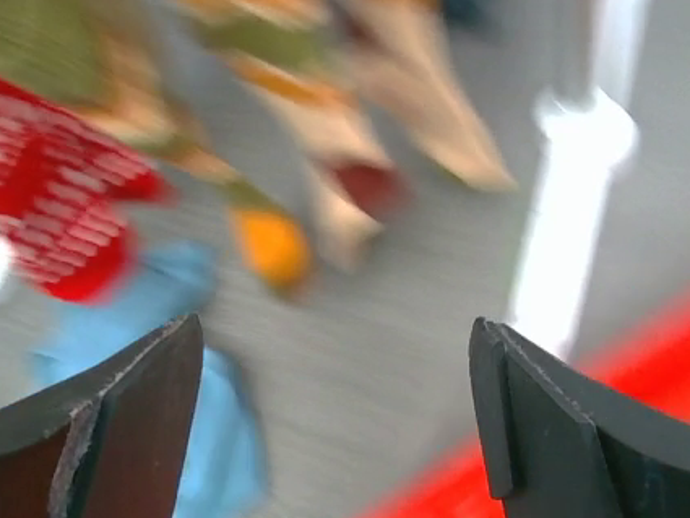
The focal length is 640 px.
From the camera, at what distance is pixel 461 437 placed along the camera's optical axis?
16.62 inches

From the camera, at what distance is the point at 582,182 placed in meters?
0.464

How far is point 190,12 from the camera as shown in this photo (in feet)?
0.935

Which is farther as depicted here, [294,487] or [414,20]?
[294,487]

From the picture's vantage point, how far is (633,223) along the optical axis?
45.5 cm

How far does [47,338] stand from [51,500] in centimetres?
49.4

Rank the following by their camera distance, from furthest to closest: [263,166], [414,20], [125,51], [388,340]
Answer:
[263,166] → [388,340] → [414,20] → [125,51]

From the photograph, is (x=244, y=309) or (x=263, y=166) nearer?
(x=244, y=309)

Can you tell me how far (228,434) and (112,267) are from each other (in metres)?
0.148

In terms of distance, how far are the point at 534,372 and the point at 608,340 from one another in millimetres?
348

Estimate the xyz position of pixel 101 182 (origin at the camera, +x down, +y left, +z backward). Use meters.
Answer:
(-0.051, 0.163, -0.425)

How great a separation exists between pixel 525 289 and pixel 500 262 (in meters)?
0.040

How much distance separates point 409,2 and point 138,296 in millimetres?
283

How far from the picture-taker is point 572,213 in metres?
0.451

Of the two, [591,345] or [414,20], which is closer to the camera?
[414,20]

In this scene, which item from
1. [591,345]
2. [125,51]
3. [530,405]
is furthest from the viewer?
[591,345]

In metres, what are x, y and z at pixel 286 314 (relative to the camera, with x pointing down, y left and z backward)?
(0.043, 0.045, -0.496)

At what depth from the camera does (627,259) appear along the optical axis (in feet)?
1.461

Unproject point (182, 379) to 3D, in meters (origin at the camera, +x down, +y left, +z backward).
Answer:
(0.025, 0.034, -0.133)

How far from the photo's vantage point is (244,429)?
452 millimetres

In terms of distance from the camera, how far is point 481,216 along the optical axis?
1.607 feet

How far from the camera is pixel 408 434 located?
0.433m

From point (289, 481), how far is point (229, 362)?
0.103 metres
